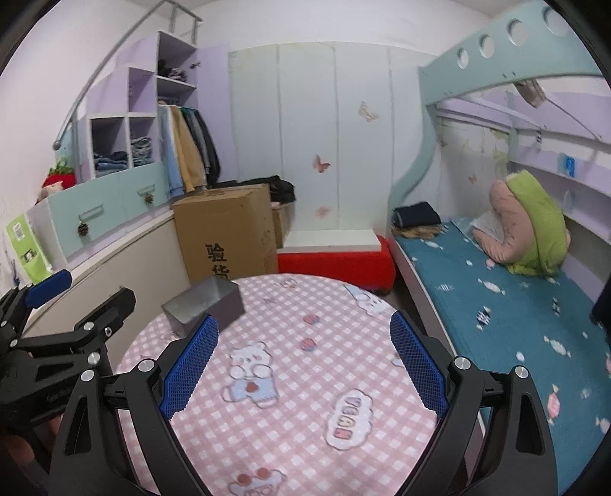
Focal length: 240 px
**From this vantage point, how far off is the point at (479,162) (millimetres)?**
1382

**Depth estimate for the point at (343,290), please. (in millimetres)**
530

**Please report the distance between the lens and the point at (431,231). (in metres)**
1.418

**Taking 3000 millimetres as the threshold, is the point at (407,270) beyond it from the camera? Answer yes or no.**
No.

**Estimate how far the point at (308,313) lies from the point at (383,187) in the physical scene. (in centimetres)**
142.6

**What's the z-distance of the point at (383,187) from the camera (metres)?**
1.618

